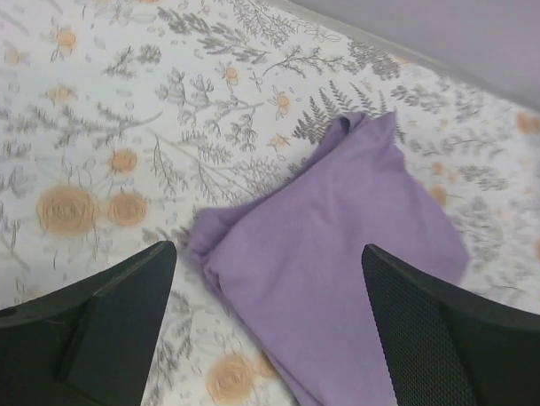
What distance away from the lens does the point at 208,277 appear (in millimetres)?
271

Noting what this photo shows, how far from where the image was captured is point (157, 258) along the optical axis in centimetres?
12.8

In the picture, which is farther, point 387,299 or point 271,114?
point 271,114

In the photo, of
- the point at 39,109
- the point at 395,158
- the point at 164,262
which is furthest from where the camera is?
the point at 395,158

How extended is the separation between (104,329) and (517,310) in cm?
9.9

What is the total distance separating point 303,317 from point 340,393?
7.8 centimetres

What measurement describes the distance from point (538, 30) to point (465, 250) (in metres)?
0.300

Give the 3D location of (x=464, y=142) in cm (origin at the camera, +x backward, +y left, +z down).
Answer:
(-46.5, -26.0, -8.1)

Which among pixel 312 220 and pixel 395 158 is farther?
pixel 395 158

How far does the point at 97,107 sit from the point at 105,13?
85 millimetres

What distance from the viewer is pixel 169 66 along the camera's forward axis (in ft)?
1.008

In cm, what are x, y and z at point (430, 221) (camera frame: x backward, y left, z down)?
(-39.8, -18.4, 2.1)

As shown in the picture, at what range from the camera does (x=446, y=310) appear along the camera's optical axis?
0.078 metres

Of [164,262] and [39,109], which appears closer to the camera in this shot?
[164,262]

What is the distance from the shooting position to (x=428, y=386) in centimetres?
8.6

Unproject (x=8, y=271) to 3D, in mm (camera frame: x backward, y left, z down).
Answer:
(-229, 176, 46)

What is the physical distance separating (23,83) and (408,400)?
0.308m

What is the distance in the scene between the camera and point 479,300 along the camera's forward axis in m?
0.085

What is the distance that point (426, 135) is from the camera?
43.4cm

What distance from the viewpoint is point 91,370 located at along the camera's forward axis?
3.24 inches

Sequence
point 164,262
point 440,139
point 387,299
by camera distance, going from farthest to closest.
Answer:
point 440,139 > point 164,262 > point 387,299

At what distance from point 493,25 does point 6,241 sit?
0.559m

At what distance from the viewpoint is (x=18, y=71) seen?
0.255m
